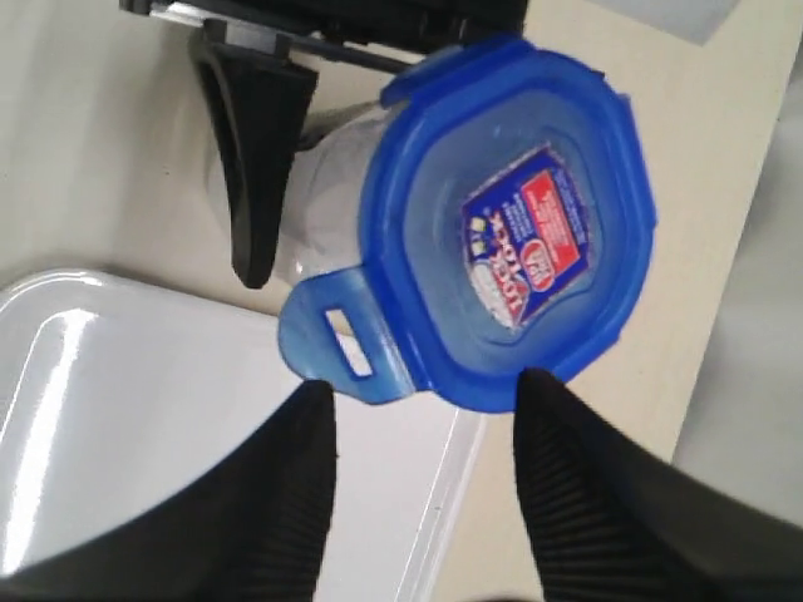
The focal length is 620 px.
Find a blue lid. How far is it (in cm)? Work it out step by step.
Pixel: (508, 210)
Edges: (421, 389), (572, 60)
Size in the image = sqrt((572 - 421)**2 + (389 - 60)**2) = 362 px
Physical size ~ 8.8 cm
Distance from the camera = focal length * physical size / size in the image = 620 * 8.8 / 362 = 15.1 cm
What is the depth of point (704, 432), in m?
0.522
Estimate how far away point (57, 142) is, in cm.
25.9
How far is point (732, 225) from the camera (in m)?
0.547
